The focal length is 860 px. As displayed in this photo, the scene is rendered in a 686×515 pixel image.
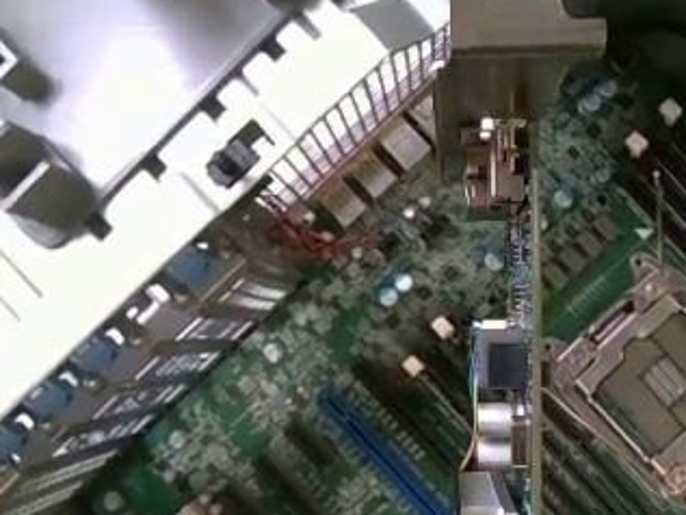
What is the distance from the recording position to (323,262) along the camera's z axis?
1.266 feet

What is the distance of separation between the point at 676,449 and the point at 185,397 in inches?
8.65

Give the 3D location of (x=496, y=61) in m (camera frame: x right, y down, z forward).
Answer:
(0.026, -0.032, 0.144)

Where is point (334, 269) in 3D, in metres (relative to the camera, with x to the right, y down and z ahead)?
(-0.003, 0.006, 0.386)

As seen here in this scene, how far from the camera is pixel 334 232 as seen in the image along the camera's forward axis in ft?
1.240

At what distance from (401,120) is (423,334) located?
91 millimetres

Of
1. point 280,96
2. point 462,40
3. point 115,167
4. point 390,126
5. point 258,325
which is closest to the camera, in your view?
point 462,40

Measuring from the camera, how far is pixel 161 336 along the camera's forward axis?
0.287 meters

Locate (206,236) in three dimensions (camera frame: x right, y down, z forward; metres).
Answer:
(-0.042, -0.006, 0.276)

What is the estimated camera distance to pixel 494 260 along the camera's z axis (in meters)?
0.374

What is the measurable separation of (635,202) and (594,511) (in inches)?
5.45

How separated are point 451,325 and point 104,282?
162 millimetres

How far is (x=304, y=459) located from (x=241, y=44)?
19.5cm

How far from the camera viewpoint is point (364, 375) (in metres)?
0.376

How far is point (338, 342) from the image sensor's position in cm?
38.2

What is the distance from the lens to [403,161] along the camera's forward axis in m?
0.359

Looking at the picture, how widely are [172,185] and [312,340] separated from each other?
0.154 meters

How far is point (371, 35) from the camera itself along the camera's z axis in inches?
9.48

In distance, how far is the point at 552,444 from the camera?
365mm

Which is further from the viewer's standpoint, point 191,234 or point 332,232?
point 332,232

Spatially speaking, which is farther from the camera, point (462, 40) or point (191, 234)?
point (191, 234)

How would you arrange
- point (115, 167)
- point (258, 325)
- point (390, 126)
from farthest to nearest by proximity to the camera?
point (115, 167)
point (258, 325)
point (390, 126)

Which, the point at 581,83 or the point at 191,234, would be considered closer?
the point at 191,234
